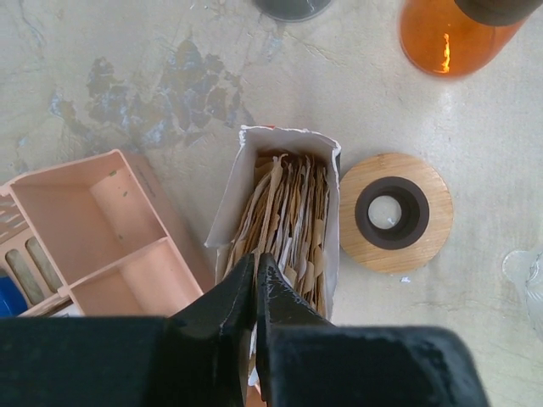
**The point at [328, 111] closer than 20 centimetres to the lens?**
no

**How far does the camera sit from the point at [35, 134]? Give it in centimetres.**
31.3 centimetres

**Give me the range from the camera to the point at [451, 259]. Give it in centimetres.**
29.6 centimetres

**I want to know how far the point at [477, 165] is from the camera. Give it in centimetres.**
29.2 centimetres

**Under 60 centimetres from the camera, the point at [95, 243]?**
yes

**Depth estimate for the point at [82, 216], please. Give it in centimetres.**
27.8 centimetres

